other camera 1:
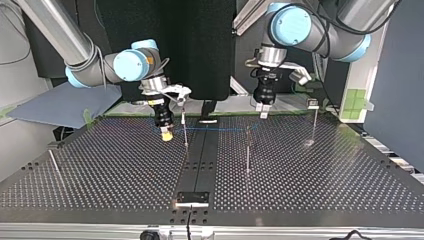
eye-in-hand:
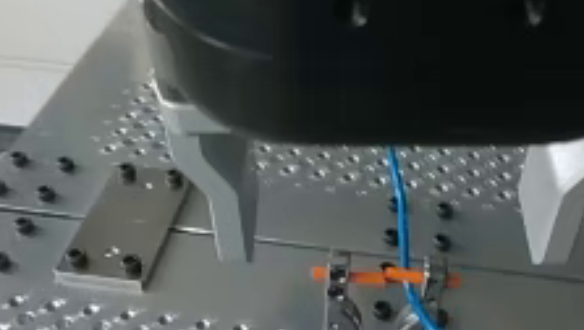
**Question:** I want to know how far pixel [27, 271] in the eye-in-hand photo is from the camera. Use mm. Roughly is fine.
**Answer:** About 443 mm

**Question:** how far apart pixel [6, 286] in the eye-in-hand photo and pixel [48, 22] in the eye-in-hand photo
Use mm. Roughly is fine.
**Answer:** About 1484 mm

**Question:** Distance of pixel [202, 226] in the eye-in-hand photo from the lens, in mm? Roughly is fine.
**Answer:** About 472 mm

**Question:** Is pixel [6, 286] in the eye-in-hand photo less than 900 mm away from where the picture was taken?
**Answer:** Yes

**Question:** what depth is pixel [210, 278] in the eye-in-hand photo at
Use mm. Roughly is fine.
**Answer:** About 439 mm

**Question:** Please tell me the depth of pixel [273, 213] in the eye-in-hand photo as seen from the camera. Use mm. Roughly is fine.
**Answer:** About 483 mm

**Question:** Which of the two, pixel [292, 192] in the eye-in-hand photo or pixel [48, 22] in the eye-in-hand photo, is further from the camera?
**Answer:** Pixel [48, 22] in the eye-in-hand photo

